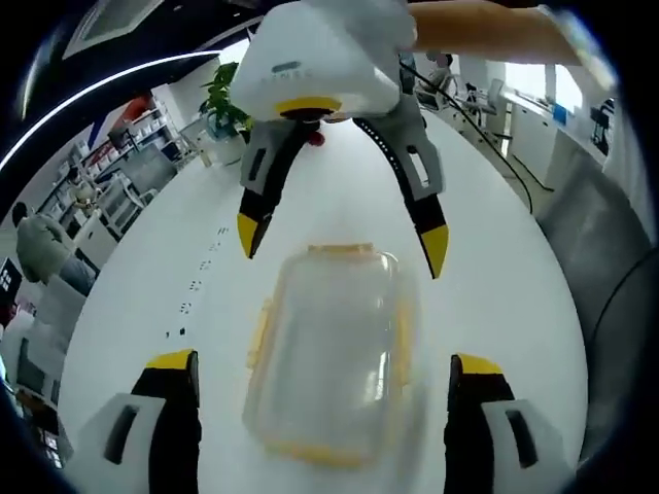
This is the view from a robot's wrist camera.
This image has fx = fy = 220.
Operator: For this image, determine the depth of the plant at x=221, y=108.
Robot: The distance from the camera to the plant at x=221, y=108 is 454 mm.
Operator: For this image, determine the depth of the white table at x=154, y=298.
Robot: The distance from the camera to the white table at x=154, y=298 is 312 mm.
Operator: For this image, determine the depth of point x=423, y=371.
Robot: The distance from the camera to point x=423, y=371 is 177 mm.
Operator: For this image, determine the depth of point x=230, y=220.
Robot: The distance from the camera to point x=230, y=220 is 410 mm.
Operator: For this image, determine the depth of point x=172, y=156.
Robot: The distance from the camera to point x=172, y=156 is 4037 mm.
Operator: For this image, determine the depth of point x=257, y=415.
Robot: The distance from the camera to point x=257, y=415 is 173 mm.
